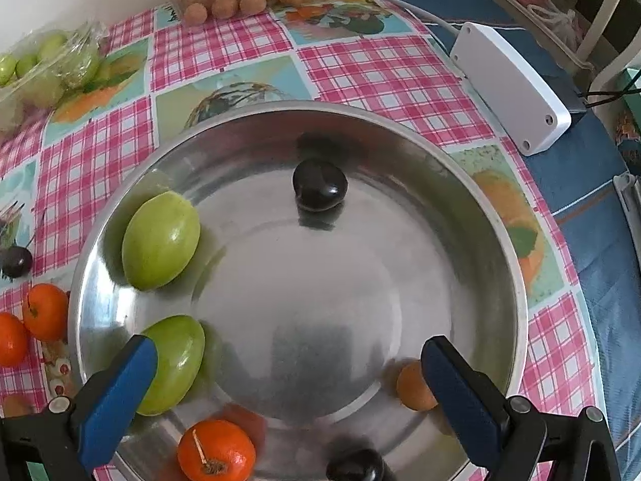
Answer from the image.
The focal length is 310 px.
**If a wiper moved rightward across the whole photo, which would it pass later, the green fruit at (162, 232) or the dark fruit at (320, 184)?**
The dark fruit.

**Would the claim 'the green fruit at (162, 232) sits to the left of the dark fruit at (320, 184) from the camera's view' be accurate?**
Yes.

